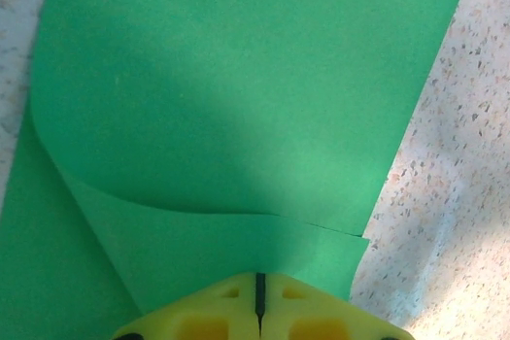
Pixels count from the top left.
> Horizontal and vertical move so the jaws point at the green sheet at (229, 72) (cm)?
0.7 to the left, 5.4 up
> In gripper-forward terms, how far away is the green sheet at (229, 72) from the tips (cm)?
0.5
